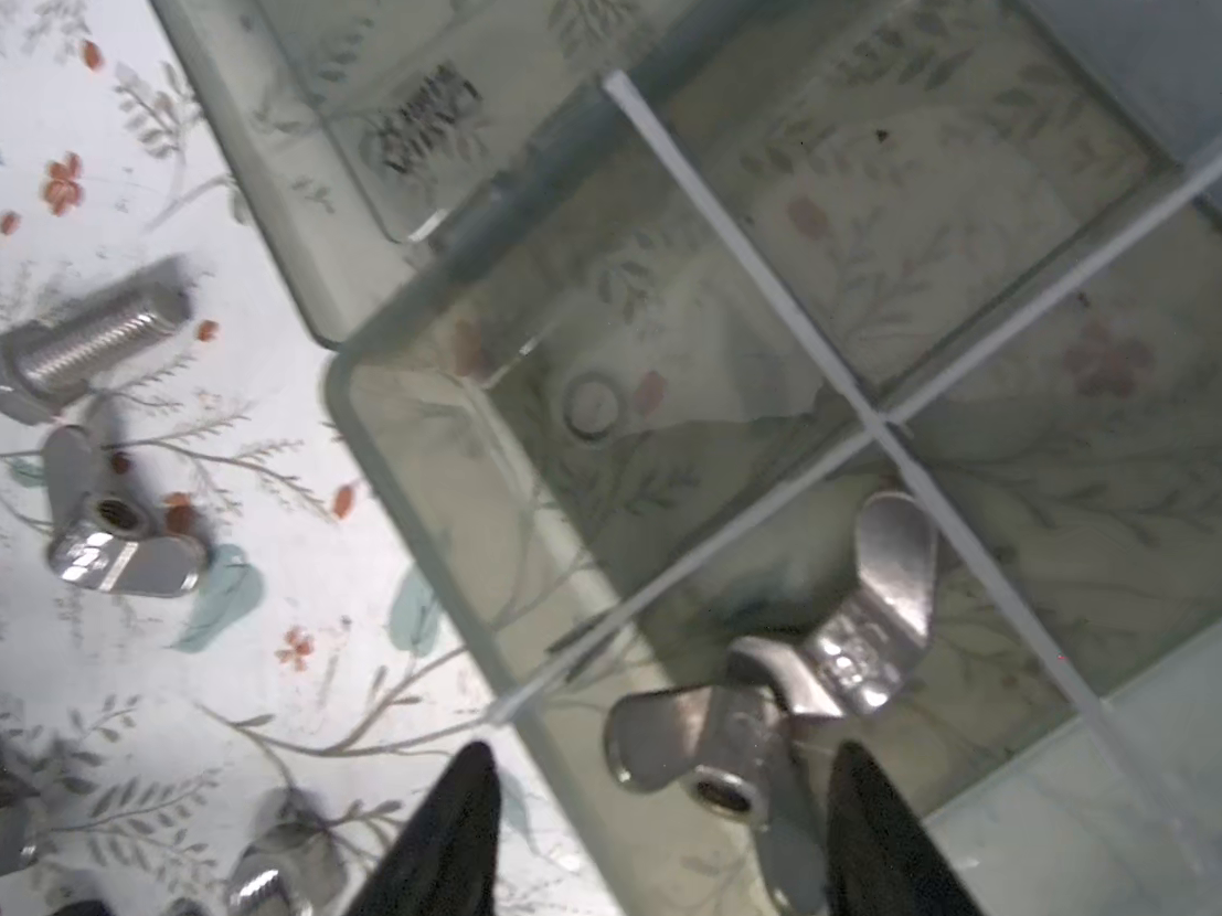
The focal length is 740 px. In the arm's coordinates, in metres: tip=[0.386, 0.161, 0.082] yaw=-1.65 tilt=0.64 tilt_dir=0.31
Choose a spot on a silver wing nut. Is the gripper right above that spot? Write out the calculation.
Silver wing nut: at (787, 688)
Going straight down, the gripper lands at: (716, 689)
Offset right in the image ~ 0.011 m
Offset up in the image ~ -0.002 m
Image right, in the arm's axes = (cos(yaw), sin(yaw)) = (cos(-1.65), sin(-1.65)) = (-0.079, -0.997)
Image up, in the arm's axes = (-sin(yaw), cos(yaw)) = (0.997, -0.079)
Move = offset right * image right + offset up * image up = 0.011 * (-0.079, -0.997) + (-0.002) * (0.997, -0.079) = (-0.003, -0.011) m
Goal = tip + move = (0.386, 0.161) + (-0.003, -0.011) = (0.383, 0.150) m
Length of the move = sqrt((-0.003)**2 + (-0.011)**2) = 0.011 m
Lined up (within 0.02 m)? 0.011 < 0.02, so yes
